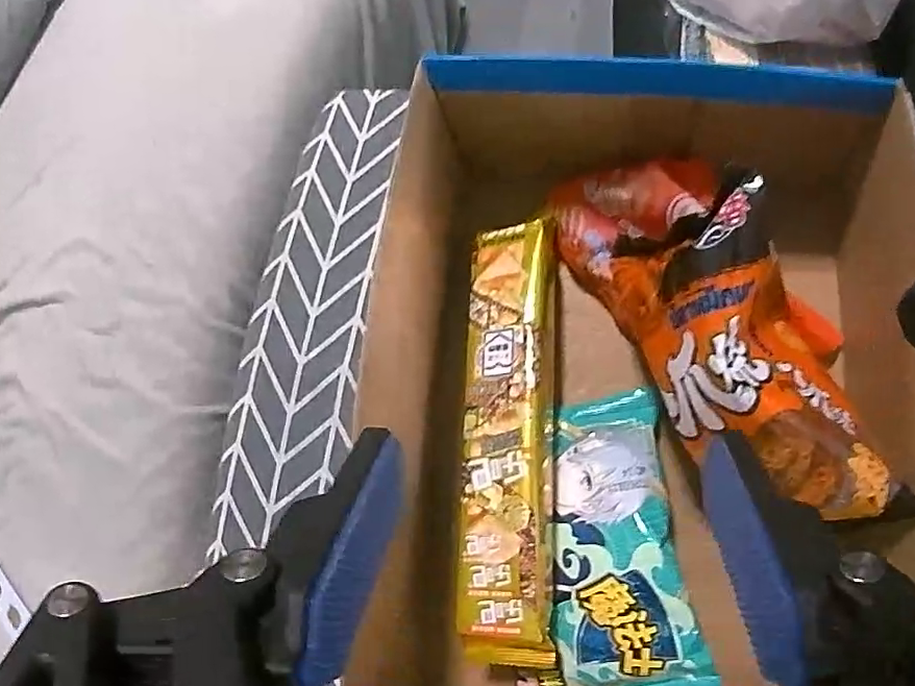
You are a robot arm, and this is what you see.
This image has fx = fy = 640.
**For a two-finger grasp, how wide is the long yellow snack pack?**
4.1 centimetres

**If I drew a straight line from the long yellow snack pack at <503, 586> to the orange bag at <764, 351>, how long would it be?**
14.7 centimetres

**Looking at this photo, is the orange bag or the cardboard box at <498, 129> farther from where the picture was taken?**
the cardboard box

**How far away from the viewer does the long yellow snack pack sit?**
25.0 centimetres

